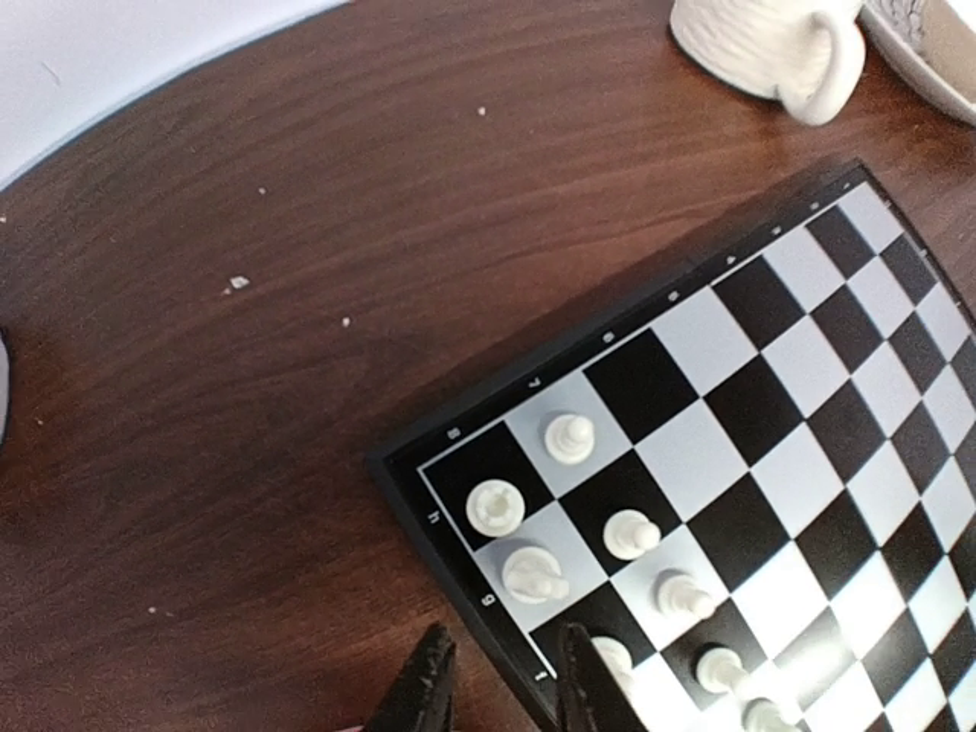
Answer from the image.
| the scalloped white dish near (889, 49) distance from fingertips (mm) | 435 |
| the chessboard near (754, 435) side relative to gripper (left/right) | right |
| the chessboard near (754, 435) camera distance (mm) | 170 |
